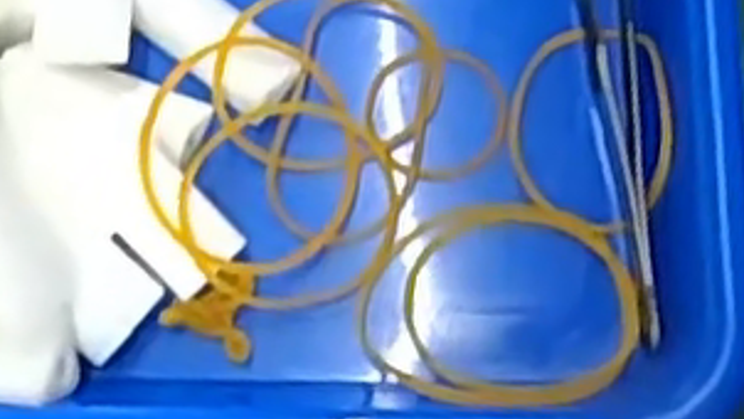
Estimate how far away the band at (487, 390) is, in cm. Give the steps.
Edge pixels: (357, 306), (640, 306)
Real span ≈ 6.1 cm
Span in pixels = 640 − 357 = 283 px
Focal length ≈ 1430 px
Distance = focal length × real span ÷ span in pixels = 1430 × 6.1 ÷ 283 = 30.8 cm
